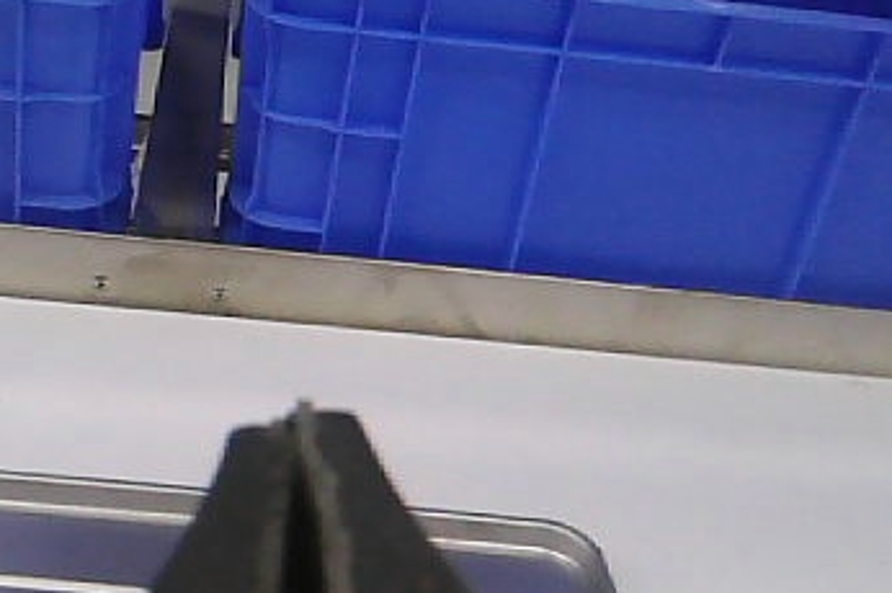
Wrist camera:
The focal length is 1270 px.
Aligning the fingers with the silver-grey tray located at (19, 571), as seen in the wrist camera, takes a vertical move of 7.8 inches down.
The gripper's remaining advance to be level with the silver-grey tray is 9.7 inches.
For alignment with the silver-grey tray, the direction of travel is left.
